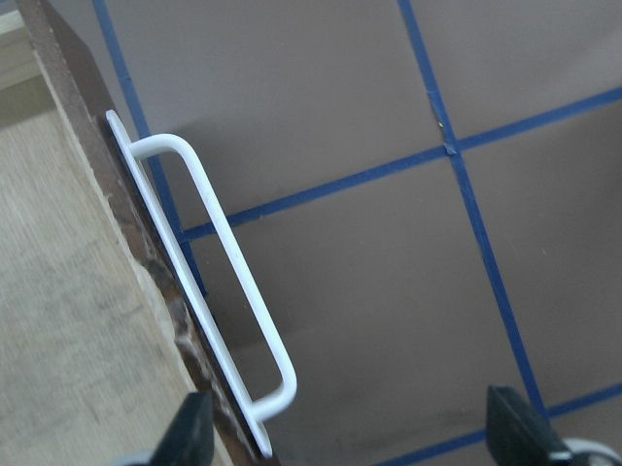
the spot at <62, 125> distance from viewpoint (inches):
10.3
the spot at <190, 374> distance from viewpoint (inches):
8.2
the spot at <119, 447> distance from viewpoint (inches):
10.1
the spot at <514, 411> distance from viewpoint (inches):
5.0
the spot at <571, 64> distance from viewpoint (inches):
14.5
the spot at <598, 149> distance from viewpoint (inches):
14.6
